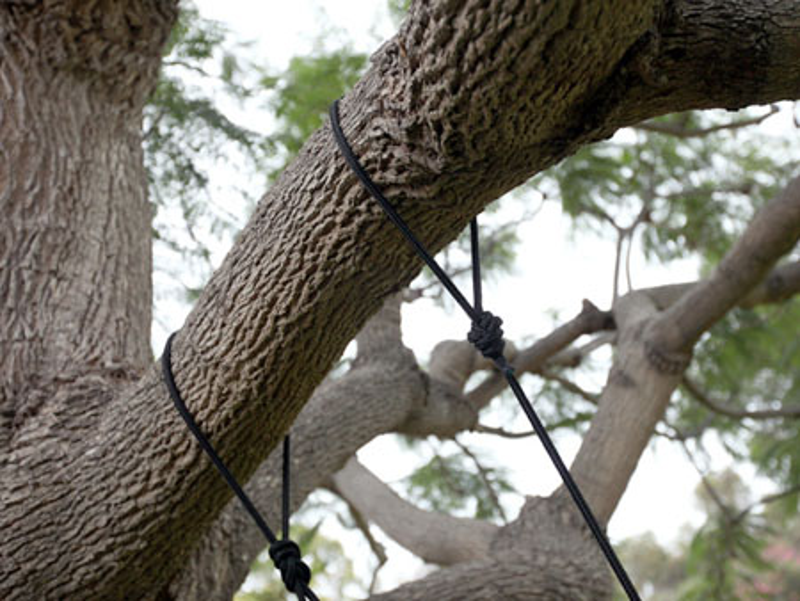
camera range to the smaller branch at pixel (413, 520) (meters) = 2.85
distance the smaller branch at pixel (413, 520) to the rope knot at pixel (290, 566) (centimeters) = 128
